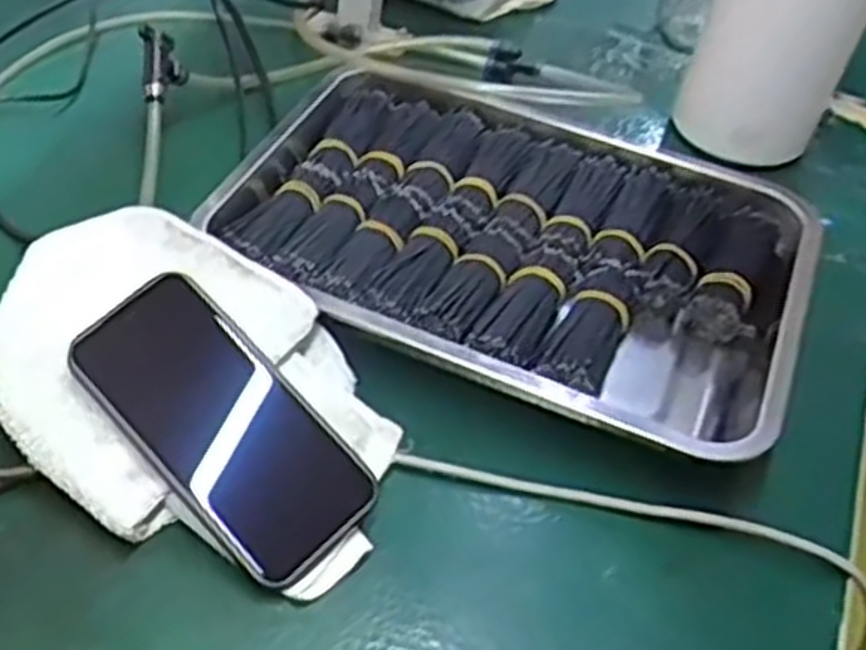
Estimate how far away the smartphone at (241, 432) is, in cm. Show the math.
Edge pixels: (110, 309), (330, 556)
Actual size parallel to the image plane ~ 16.8 cm
Size in pixels = sqrt((330 - 110)**2 + (556 - 309)**2) = 331 px
Focal length ~ 1010 px
Distance from the camera = focal length * actual size / size in pixels = 1010 * 16.8 / 331 = 51.3 cm
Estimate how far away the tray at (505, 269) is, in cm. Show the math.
Edge pixels: (199, 205), (792, 388)
Actual size parallel to the image plane ~ 40.0 cm
Size in pixels = sqrt((792 - 199)**2 + (388 - 205)**2) = 621 px
Distance from the camera = focal length * actual size / size in pixels = 1010 * 40.0 / 621 = 65.1 cm
